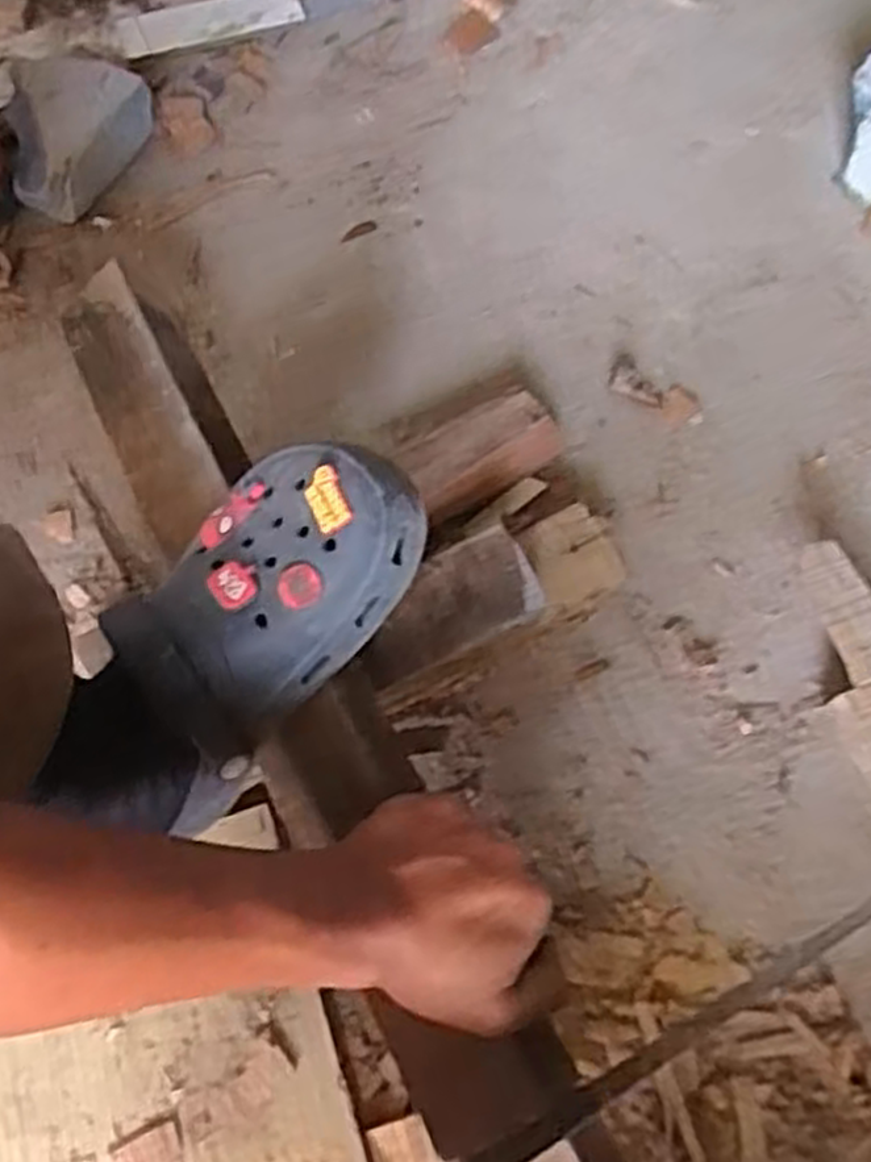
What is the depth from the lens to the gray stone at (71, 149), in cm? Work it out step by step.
Edge pixels: (72, 54), (72, 224)
Physical size across the view ≈ 14.9 cm
Size in pixels = 224 - 54 = 170 px
Focal length ≈ 980 px
Distance from the camera = focal length × physical size / size in pixels = 980 × 14.9 / 170 = 85.9 cm
